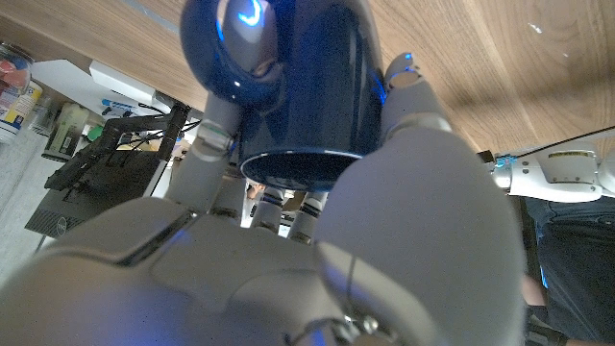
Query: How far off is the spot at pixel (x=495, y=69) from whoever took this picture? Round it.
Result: about 38 cm
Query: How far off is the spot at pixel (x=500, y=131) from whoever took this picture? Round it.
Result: about 53 cm
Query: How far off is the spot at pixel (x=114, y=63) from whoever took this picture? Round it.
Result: about 53 cm
